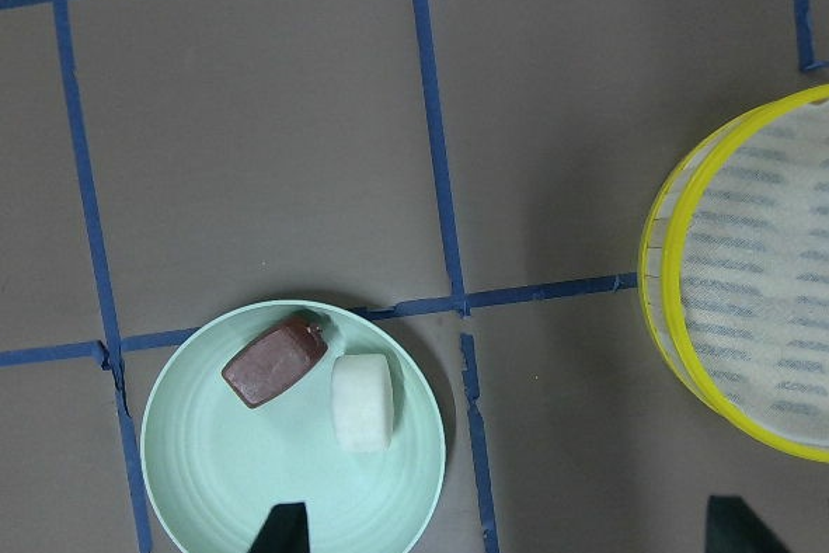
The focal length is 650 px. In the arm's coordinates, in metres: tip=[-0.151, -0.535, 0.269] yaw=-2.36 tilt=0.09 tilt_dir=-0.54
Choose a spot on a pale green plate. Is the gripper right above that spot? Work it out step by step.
Pale green plate: pixel (222, 461)
Spot straight below the gripper: (483, 356)
Gap right in the image ≈ -0.184 m
Gap up in the image ≈ -0.069 m
Image right, in the arm's axes = (cos(yaw), sin(yaw)) = (cos(-2.36), sin(-2.36)) = (-0.710, -0.704)
Image up, in the arm's axes = (-sin(yaw), cos(yaw)) = (0.704, -0.710)
Move = gap right · image right + gap up · image up = -0.184 · (-0.710, -0.704) + (-0.069) · (0.704, -0.710) = (0.082, 0.179) m
New position = tip + move = (-0.151, -0.535) + (0.082, 0.179) = (-0.069, -0.356) m
Length of the move = √(0.082² + 0.179²) = 0.197 m
Lined up (within 0.02 m)? 0.197 ≥ 0.02, so no
